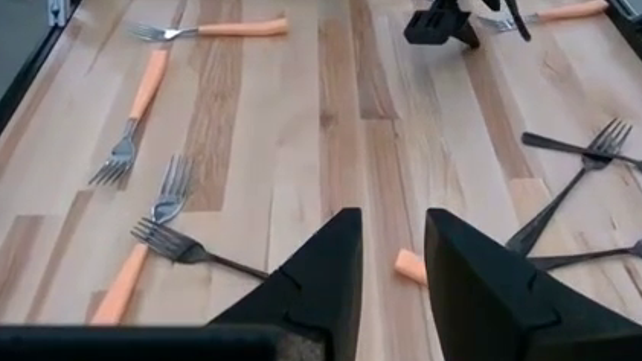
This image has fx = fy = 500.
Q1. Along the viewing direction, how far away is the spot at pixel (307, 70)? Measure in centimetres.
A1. about 57.3 centimetres

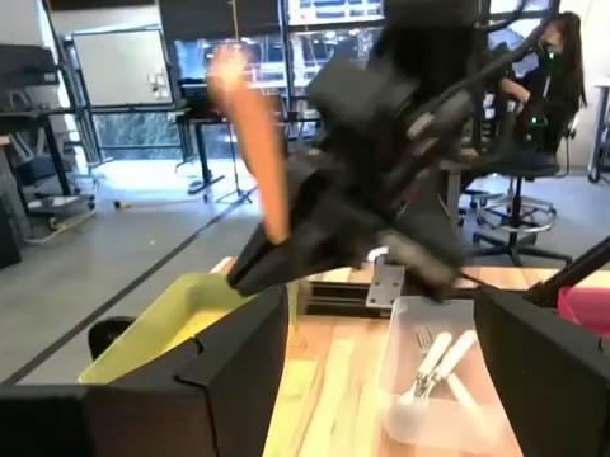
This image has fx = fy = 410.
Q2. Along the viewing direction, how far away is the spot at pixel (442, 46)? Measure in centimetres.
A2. about 23.9 centimetres

